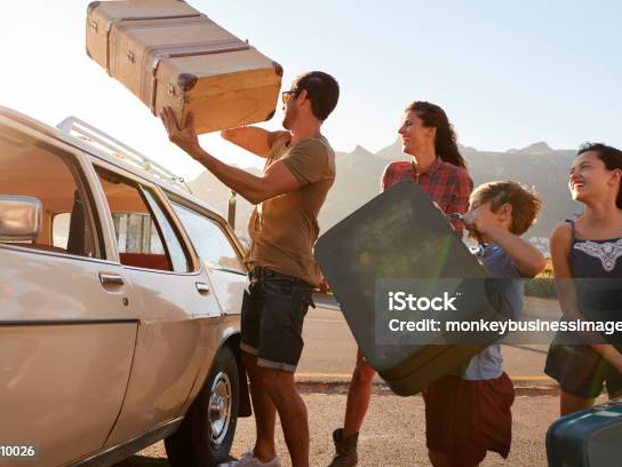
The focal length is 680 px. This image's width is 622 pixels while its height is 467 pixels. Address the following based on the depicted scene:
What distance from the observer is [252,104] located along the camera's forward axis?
117 inches

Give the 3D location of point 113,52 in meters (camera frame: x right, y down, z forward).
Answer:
(-0.88, -0.80, 3.01)

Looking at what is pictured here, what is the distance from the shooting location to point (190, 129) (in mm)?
2768

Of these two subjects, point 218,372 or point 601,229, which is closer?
point 601,229

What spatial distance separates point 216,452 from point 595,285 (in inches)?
85.2

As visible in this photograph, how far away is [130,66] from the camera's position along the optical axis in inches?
114

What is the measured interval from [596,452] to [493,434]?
614 millimetres

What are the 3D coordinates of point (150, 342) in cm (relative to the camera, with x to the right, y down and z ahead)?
(-65, 44, 275)

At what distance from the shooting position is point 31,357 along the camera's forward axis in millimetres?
2015

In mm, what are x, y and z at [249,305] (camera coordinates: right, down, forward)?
(-293, 343, 3251)

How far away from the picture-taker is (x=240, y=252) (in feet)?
15.2

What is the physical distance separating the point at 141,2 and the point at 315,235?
1349mm

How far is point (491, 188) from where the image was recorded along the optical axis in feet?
7.54

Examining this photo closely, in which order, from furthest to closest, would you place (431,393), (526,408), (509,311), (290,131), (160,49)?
(526,408)
(290,131)
(160,49)
(431,393)
(509,311)

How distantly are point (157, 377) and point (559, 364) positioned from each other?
1666mm

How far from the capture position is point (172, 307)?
3.03 meters

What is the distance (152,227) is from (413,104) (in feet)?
5.19

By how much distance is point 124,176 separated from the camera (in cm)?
315

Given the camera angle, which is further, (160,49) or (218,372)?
(218,372)

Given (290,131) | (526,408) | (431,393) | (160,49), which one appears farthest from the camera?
(526,408)

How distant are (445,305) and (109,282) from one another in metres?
1.41

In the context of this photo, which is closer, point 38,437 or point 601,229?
point 38,437

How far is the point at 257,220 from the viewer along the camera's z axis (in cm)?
340
